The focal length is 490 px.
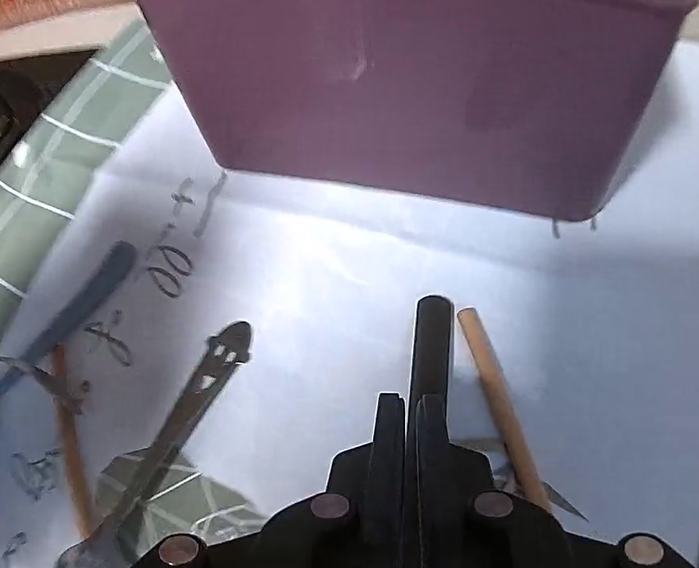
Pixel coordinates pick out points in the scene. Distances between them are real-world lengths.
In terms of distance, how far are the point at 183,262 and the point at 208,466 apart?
3.36 inches

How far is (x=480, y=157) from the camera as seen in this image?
0.165m

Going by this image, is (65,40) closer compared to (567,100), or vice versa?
(567,100)

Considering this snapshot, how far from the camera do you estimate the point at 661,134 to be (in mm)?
191

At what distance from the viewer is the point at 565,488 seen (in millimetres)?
133

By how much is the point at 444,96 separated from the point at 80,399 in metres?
0.178

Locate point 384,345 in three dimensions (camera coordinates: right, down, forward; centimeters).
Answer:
(1.2, 2.1, 16.7)

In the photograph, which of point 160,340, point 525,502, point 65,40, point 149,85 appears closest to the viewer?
point 525,502

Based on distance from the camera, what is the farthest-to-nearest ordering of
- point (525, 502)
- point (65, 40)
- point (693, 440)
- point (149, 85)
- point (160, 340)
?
point (65, 40) > point (149, 85) > point (160, 340) > point (693, 440) > point (525, 502)

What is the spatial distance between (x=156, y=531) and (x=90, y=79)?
0.850 feet

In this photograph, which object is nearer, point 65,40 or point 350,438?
point 350,438

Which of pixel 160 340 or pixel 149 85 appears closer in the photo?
pixel 160 340

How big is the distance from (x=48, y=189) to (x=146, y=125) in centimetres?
6.6

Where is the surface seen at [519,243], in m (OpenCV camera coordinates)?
(0.065, -0.016, 0.178)

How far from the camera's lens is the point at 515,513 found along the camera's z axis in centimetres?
7.4

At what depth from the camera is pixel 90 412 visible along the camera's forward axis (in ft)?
0.561

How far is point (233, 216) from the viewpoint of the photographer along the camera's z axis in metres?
0.205

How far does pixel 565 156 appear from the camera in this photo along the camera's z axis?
151mm

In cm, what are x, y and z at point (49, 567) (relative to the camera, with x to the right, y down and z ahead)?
(-12.0, 10.7, 13.9)

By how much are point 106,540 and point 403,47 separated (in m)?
0.194

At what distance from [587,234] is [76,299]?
221 mm

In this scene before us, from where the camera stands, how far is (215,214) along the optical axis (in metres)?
0.207

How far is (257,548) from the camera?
0.223ft
